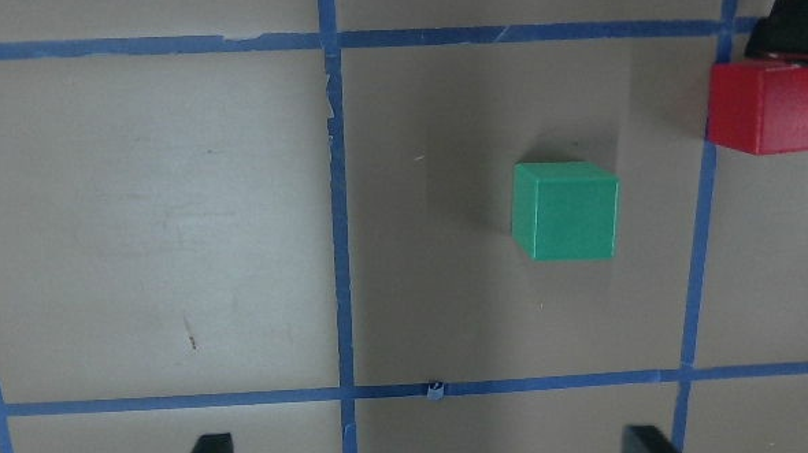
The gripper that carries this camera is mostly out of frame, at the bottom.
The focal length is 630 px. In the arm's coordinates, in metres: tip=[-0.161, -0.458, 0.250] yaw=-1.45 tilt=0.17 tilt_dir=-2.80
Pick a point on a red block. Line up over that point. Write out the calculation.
Red block: pixel (758, 111)
Where the gripper would land: (377, 198)
Offset right in the picture: about 0.213 m
Offset up in the picture: about 0.059 m
Picture right, in the arm's axes = (cos(yaw), sin(yaw)) = (cos(-1.45), sin(-1.45)) = (0.121, -0.993)
Picture up, in the arm's axes = (-sin(yaw), cos(yaw)) = (0.993, 0.121)
Move = offset right * picture right + offset up * picture up = 0.213 * (0.121, -0.993) + 0.059 * (0.993, 0.121) = (0.084, -0.204) m
Target = tip + move = (-0.161, -0.458) + (0.084, -0.204) = (-0.077, -0.662) m
Length of the move = sqrt(0.084^2 + (-0.204)^2) = 0.221 m
Lined up to begin with (within 0.02 m)? 0.221 >= 0.02, so no
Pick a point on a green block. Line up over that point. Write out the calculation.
Green block: pixel (566, 203)
Where the gripper would land: (377, 198)
Offset right in the picture: about 0.108 m
Offset up in the picture: about 0.005 m
Picture right, in the arm's axes = (cos(yaw), sin(yaw)) = (cos(-1.45), sin(-1.45)) = (0.121, -0.993)
Picture up, in the arm's axes = (-sin(yaw), cos(yaw)) = (0.993, 0.121)
Move = offset right * picture right + offset up * picture up = 0.108 * (0.121, -0.993) + 0.005 * (0.993, 0.121) = (0.018, -0.107) m
Target = tip + move = (-0.161, -0.458) + (0.018, -0.107) = (-0.143, -0.565) m
Length of the move = sqrt(0.018^2 + (-0.107)^2) = 0.109 m
Lined up to begin with (within 0.02 m)? 0.109 >= 0.02, so no
